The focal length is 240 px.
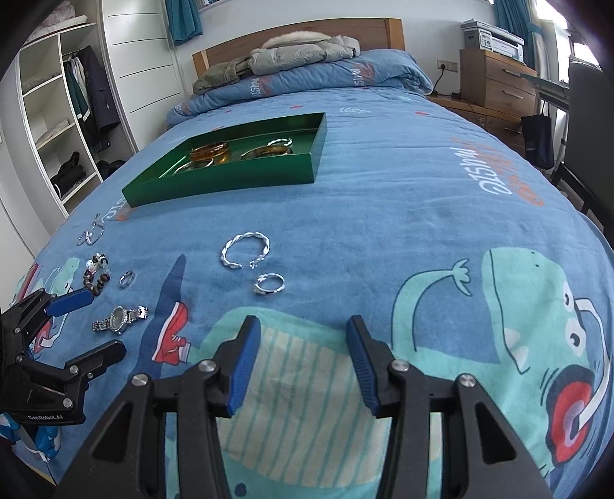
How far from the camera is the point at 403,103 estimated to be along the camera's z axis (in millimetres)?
592

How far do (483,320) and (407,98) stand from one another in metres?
0.900

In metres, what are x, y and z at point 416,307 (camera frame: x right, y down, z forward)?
(0.064, 0.028, 0.121)

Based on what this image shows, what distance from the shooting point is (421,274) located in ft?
0.444

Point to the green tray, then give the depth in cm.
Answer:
(230,177), 24.2 cm

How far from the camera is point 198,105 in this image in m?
1.076

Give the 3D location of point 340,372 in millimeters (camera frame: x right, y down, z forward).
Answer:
(18, 57, 106)

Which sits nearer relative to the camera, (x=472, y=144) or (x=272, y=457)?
(x=272, y=457)

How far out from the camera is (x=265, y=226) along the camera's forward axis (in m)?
0.194

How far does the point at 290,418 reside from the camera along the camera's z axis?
0.311 feet

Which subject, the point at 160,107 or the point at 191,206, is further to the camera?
the point at 160,107

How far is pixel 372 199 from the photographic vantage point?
0.200 meters

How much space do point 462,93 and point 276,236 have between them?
1.919m

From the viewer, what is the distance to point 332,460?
7.6cm

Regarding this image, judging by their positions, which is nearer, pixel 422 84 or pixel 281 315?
pixel 281 315

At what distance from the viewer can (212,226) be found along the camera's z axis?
0.205m

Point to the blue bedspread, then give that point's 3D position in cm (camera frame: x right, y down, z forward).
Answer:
(383,200), at (7.1, -5.2, 19.6)

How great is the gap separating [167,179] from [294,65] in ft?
3.713

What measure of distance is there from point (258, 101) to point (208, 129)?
48.4 centimetres
